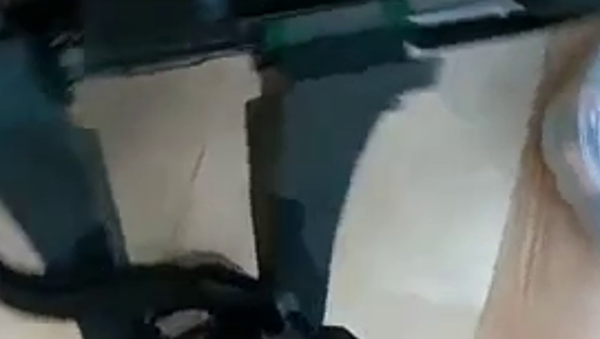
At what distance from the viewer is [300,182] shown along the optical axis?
0.385ft

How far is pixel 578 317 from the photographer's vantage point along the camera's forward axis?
8.04 inches

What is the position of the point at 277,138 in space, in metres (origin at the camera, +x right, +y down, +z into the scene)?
(-0.004, -0.005, 0.117)

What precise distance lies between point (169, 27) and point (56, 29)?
1.9 cm

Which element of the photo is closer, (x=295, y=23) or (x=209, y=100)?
(x=295, y=23)

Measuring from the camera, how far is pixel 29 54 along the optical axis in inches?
3.99

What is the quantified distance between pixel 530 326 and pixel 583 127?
5.4 centimetres

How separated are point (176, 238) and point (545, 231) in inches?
3.85

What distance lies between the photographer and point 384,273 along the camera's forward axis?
0.194 metres

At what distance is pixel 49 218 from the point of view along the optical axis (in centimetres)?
11.1

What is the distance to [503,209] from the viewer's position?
0.654 feet

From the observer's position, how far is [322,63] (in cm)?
11.1

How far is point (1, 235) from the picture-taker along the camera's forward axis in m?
0.175

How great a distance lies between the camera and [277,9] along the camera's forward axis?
4.37 inches

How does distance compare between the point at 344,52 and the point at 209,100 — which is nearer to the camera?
the point at 344,52

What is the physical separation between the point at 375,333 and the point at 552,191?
0.195 ft

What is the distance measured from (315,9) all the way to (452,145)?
9.5cm

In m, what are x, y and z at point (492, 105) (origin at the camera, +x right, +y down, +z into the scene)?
(0.048, -0.016, 0.198)

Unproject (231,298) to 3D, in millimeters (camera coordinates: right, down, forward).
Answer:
(-10, 19, 104)

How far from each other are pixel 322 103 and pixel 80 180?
3.9cm
